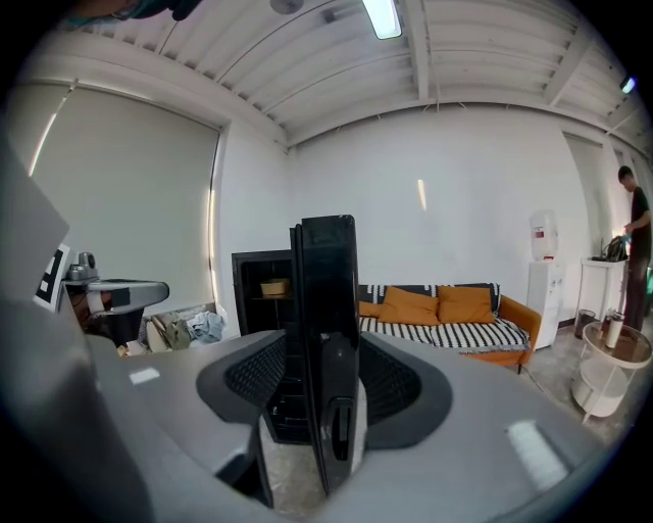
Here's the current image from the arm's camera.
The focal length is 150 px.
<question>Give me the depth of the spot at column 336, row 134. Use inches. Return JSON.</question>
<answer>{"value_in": 69.9}</answer>
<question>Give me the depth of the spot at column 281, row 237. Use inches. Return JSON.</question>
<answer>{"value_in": 76.9}</answer>
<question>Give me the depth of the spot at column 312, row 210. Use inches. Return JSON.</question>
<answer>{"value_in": 78.7}</answer>
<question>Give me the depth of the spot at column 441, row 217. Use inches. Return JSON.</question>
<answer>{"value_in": 51.7}</answer>
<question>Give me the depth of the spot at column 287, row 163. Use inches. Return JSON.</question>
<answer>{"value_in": 82.3}</answer>
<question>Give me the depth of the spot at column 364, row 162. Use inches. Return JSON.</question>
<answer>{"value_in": 64.6}</answer>
